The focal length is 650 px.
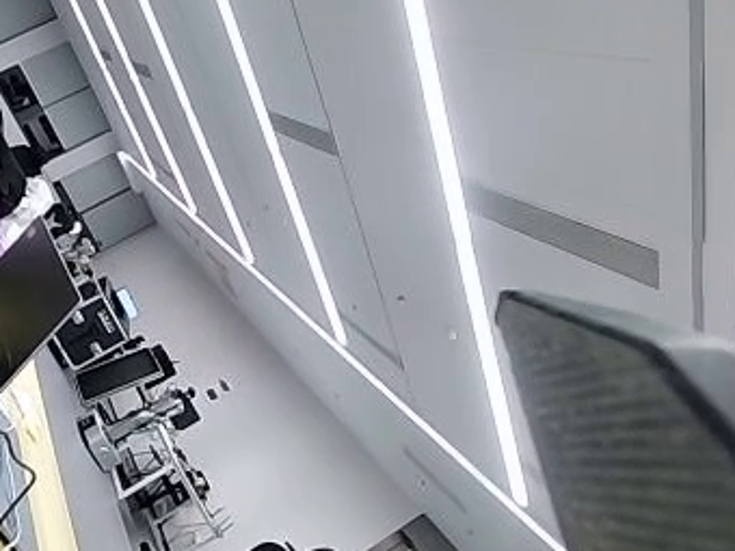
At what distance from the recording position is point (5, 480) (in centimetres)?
80.9

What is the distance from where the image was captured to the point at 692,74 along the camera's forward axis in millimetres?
2135

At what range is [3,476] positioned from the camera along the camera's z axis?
809 millimetres

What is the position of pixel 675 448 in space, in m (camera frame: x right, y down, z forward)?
(0.028, 0.016, 0.068)

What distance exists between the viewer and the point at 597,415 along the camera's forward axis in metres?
0.078

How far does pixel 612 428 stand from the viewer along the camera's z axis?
7.6 centimetres

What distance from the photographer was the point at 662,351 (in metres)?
0.072

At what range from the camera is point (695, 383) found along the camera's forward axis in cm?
6.8

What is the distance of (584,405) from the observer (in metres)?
0.081

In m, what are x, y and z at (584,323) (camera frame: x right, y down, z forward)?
(0.024, 0.005, 0.081)

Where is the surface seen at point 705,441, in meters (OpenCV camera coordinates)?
(0.029, 0.015, 0.065)

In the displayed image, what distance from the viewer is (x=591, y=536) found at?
0.081 m
